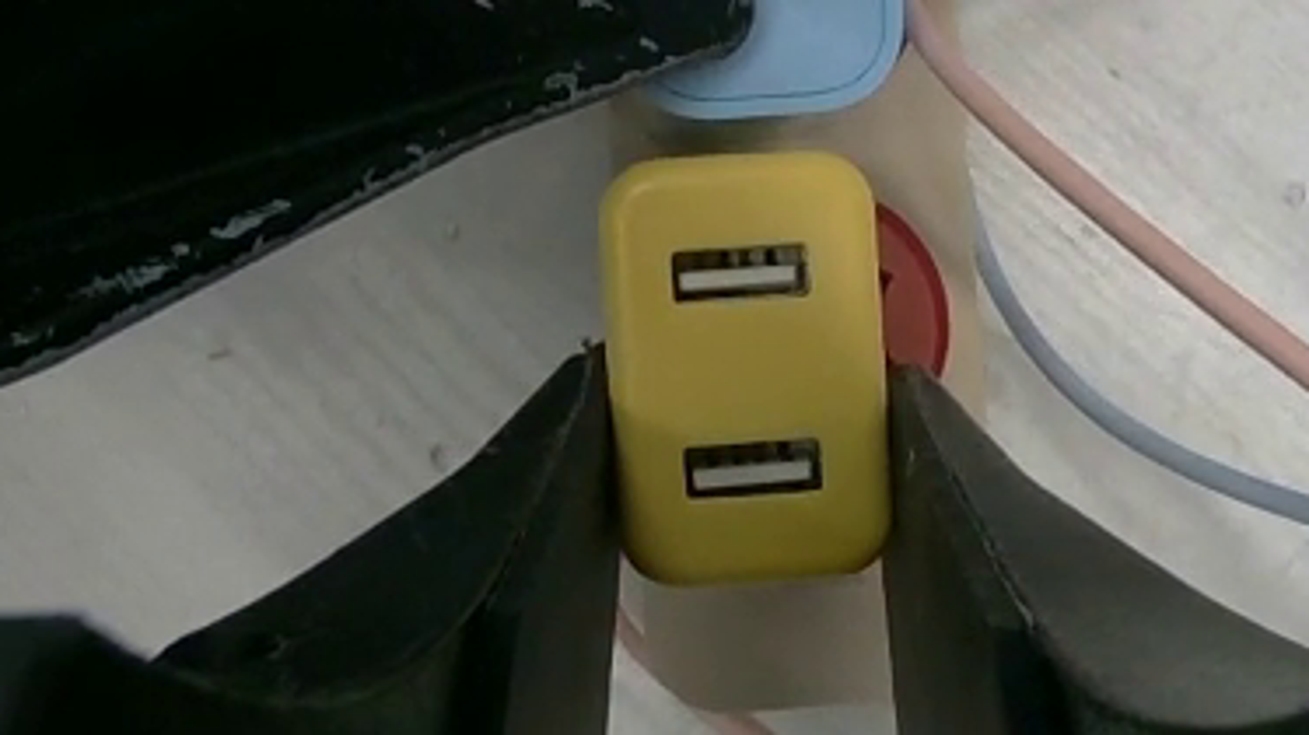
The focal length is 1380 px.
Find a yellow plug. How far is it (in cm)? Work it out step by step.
Pixel: (743, 260)
Endpoints: (731, 154), (760, 580)
Apparent span = sqrt((760 - 731)^2 + (580 - 154)^2) = 427 px
Real span: about 3.9 cm
Depth = focal length * real span / apparent span = 1380 * 3.9 / 427 = 12.6 cm
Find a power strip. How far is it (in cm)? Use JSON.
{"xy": [733, 645], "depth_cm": 16.6}
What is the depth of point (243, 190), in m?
0.102
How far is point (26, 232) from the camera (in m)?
0.094
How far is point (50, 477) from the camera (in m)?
0.206
